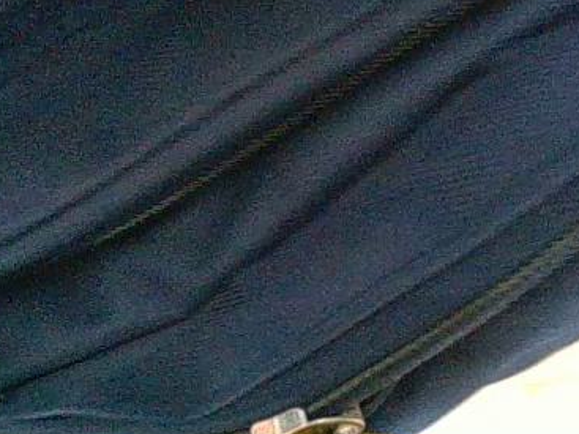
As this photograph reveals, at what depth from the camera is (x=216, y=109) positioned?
0.120 meters

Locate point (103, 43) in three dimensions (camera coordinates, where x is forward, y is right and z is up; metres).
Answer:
(0.125, -0.036, 0.034)

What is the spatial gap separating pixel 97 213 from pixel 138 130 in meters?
0.018

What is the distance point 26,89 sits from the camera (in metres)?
0.128

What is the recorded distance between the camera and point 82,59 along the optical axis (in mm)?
126

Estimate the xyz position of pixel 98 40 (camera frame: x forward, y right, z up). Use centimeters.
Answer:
(12.5, -3.7, 3.4)

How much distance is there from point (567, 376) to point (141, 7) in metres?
0.130

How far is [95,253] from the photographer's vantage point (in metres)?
0.127

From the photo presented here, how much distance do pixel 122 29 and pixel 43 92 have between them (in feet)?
0.067

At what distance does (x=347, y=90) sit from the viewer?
119 millimetres

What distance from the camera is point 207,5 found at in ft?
0.396

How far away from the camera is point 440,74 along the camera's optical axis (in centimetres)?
11.5

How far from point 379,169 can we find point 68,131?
6.2 centimetres

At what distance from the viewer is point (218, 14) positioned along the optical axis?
0.394ft

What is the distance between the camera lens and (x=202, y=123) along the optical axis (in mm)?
121

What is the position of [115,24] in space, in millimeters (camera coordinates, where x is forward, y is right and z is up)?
(124, -33, 37)

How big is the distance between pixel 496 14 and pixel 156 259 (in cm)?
7.9
